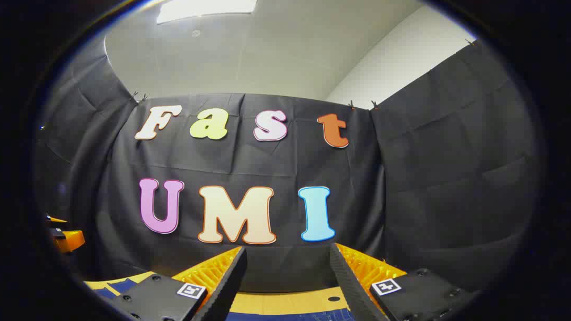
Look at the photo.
Operator: How far away does the surface at (218, 98) sit from the point where this was shot?
Robot: 81.7 cm
Operator: How far away does the surface at (383, 168) sit from the point where this was shot?
Robot: 91.1 cm
Operator: How far away does the surface at (415, 184) sit from the point where this was shot?
Robot: 68.7 cm
Operator: How far away does the surface at (171, 117) sit from the point where this was shot?
Robot: 71.1 cm
Operator: How far away does the surface at (201, 178) sit from the point where this was shot?
Robot: 67.7 cm
